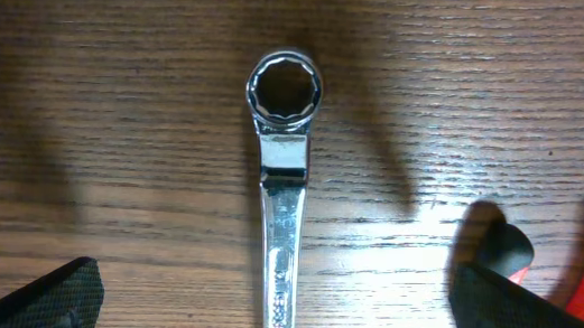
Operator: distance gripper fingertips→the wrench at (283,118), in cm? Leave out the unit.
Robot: 4.2
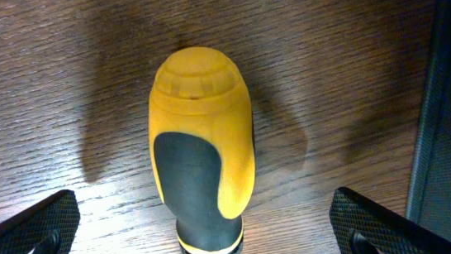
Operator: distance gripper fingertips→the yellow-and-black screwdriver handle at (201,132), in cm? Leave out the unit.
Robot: 4.4
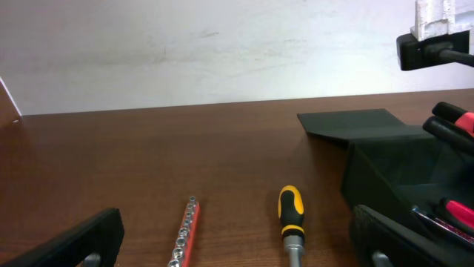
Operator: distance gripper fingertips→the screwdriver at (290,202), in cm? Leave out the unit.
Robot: 20.9
